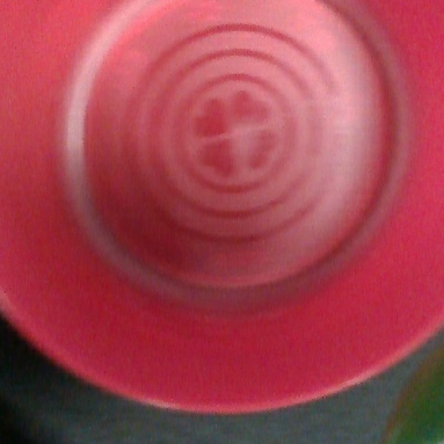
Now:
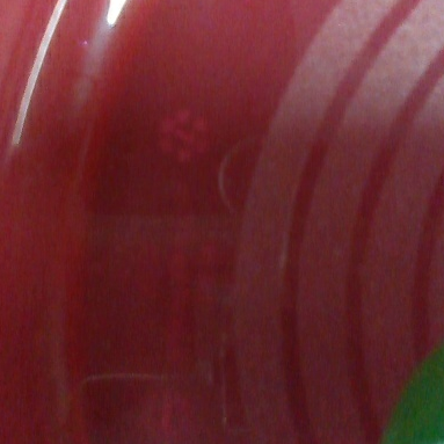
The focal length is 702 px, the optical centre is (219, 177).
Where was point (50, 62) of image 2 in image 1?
out of view
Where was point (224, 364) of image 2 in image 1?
out of view
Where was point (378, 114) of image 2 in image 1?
out of view
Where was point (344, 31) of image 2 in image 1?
out of view
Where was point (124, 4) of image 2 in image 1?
out of view
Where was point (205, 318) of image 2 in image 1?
out of view
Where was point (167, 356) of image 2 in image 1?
out of view
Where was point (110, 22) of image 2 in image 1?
out of view
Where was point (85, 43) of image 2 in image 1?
out of view
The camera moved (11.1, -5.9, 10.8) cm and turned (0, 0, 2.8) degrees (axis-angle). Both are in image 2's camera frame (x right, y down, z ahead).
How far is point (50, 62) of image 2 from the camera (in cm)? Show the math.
Same point in image 1: out of view, so can't triangulate
Depth ≈ 7.5 cm
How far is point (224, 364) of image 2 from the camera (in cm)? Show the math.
Same point in image 1: out of view, so can't triangulate
Depth ≈ 7.8 cm
